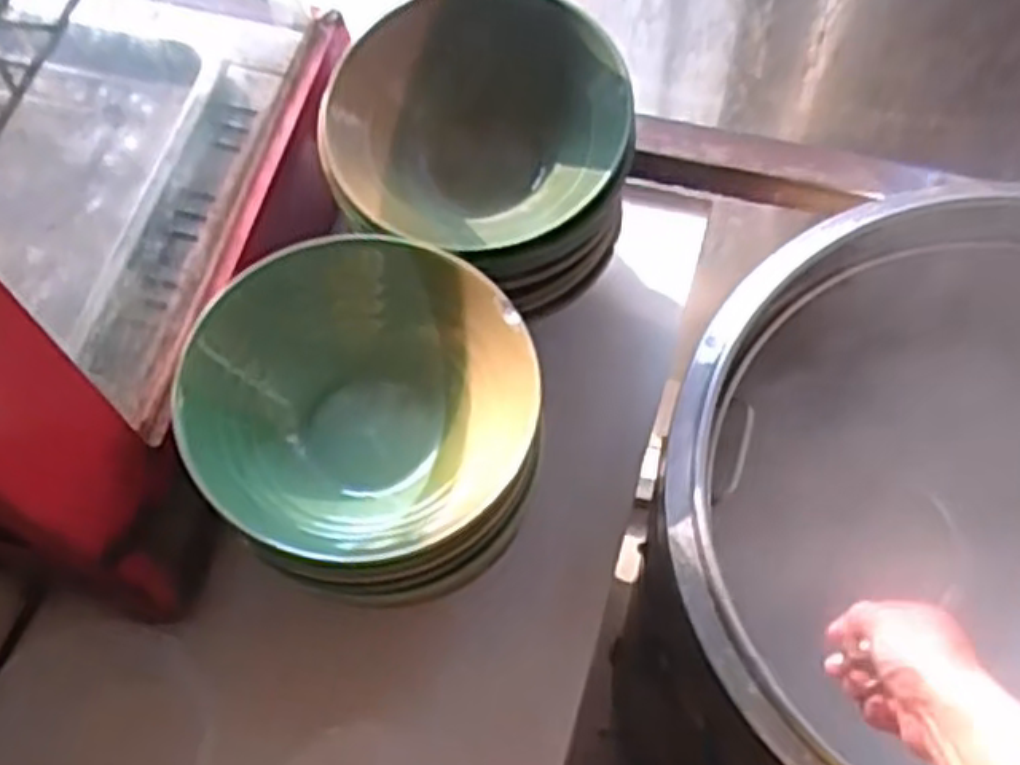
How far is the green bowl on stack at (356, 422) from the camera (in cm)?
60.7
